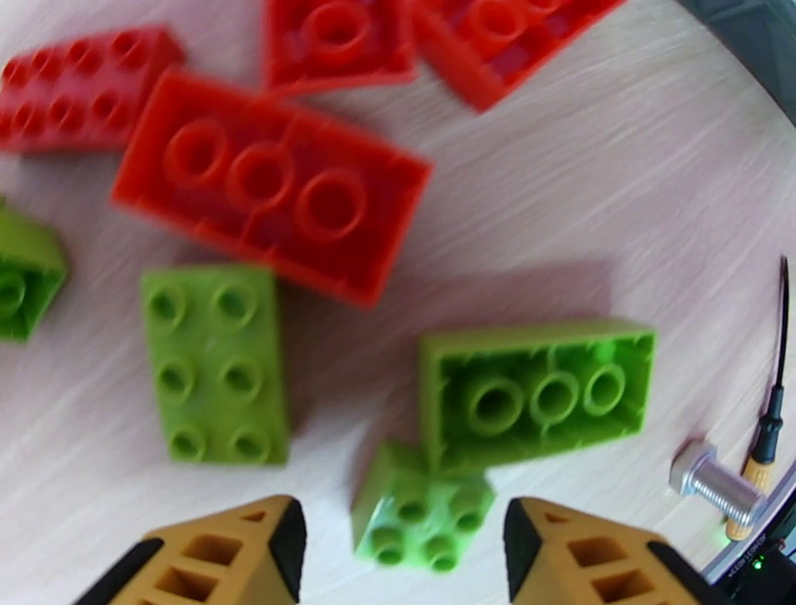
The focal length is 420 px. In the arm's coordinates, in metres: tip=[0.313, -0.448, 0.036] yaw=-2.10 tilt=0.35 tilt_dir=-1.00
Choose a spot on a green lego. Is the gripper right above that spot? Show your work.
Green lego: at (208, 315)
Where the gripper would land: (407, 502)
Offset right in the image ≈ -0.043 m
Offset up in the image ≈ 0.048 m
Image right, in the arm's axes = (cos(yaw), sin(yaw)) = (cos(-2.10), sin(-2.10)) = (-0.505, -0.863)
Image up, in the arm's axes = (-sin(yaw), cos(yaw)) = (0.863, -0.505)
Move = offset right × image right + offset up × image up = -0.043 × (-0.505, -0.863) + 0.048 × (0.863, -0.505) = (0.063, 0.013) m
Goal = tip + move = (0.313, -0.448) + (0.063, 0.013) = (0.376, -0.435) m
Distance to move = √(0.063² + 0.013²) = 0.064 m
Lined up (within 0.02 m)? 0.064 ≥ 0.02, so no
